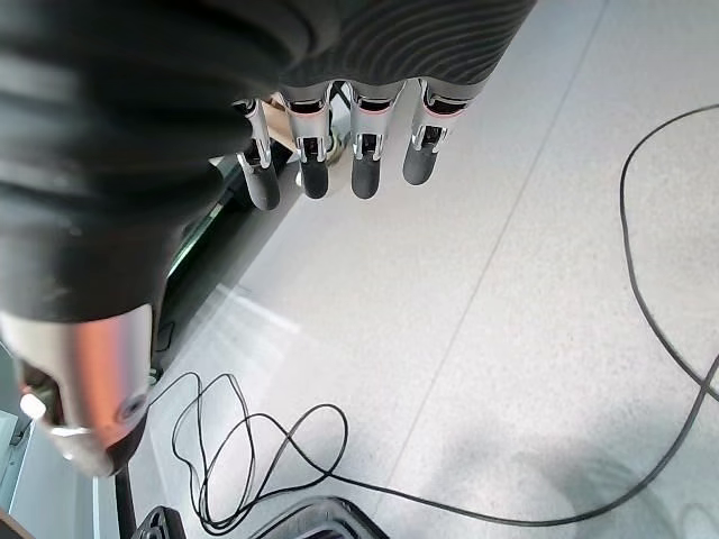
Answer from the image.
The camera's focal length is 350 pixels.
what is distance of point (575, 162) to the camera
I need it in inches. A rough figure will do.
about 29 inches
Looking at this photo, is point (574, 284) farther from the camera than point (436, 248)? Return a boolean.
false
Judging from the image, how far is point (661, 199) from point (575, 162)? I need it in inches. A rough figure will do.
about 7 inches
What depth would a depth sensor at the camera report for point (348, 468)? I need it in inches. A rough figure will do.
about 27 inches
